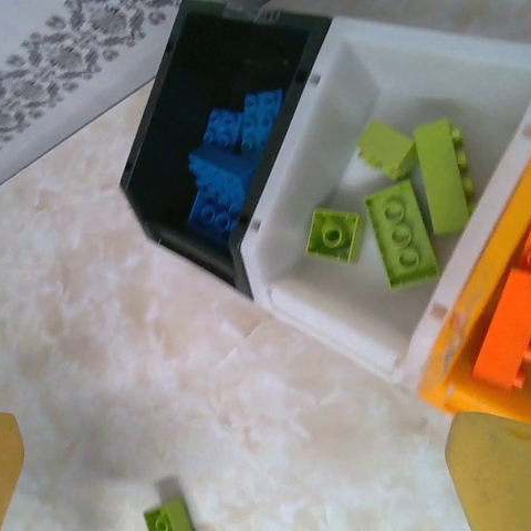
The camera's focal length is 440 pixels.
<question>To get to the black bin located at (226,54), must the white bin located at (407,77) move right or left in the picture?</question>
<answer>Left</answer>
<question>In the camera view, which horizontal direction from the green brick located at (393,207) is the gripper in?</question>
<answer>Left</answer>
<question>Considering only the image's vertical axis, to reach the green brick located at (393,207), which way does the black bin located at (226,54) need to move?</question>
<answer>Down</answer>
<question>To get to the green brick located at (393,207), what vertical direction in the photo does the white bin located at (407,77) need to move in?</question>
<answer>Down</answer>
